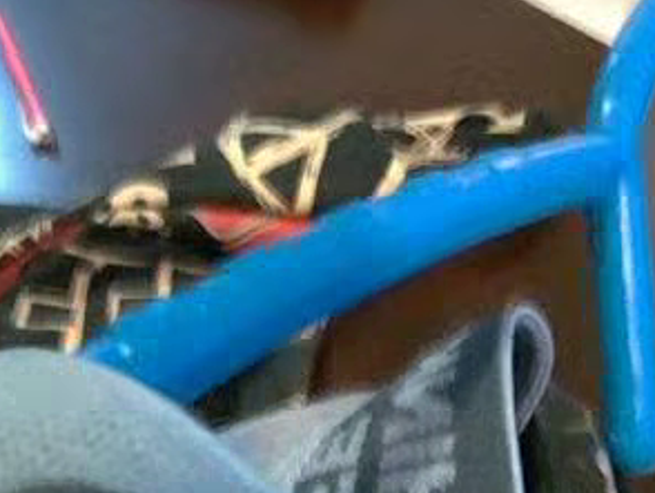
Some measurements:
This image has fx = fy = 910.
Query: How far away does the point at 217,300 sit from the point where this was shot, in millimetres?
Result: Around 87 mm.
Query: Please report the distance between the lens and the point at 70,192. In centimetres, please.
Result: Around 45.1 cm.
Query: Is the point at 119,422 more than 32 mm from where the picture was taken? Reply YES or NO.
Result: YES.
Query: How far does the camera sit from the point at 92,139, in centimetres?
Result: Around 48.2 cm.
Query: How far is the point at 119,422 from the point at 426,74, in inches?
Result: Around 19.0 in.
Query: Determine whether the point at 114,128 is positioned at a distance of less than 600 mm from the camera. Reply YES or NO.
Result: YES.
